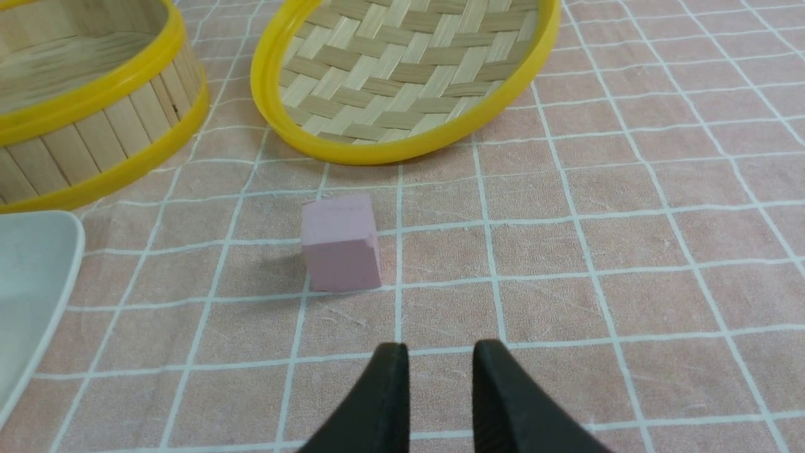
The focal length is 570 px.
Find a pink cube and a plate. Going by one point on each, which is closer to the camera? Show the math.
Pink cube: pixel (341, 241), depth ~ 26.5 cm
Plate: pixel (31, 270), depth ~ 30.9 cm
Depths: 26.5 < 30.9
Answer: pink cube
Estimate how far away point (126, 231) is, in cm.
34.0
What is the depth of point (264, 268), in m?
0.306
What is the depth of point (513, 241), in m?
0.302
